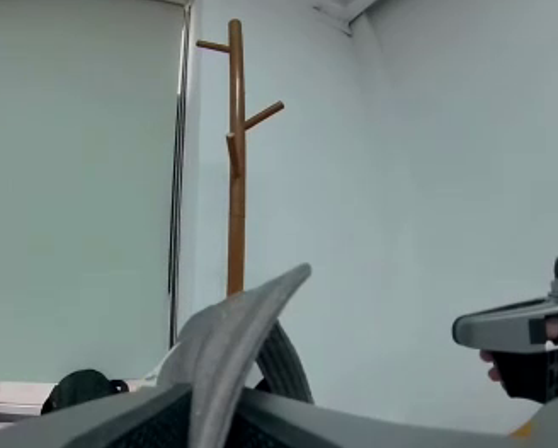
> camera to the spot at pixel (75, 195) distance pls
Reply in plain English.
The z-distance from the camera to the spot at pixel (75, 195) is 0.75 meters.
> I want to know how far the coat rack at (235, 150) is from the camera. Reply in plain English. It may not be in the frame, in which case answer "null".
The camera sees the coat rack at (235, 150) at a depth of 0.44 meters.
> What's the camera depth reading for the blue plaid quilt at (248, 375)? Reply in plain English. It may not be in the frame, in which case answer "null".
null
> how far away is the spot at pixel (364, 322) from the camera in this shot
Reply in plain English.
The spot at pixel (364, 322) sits 1.26 meters from the camera.
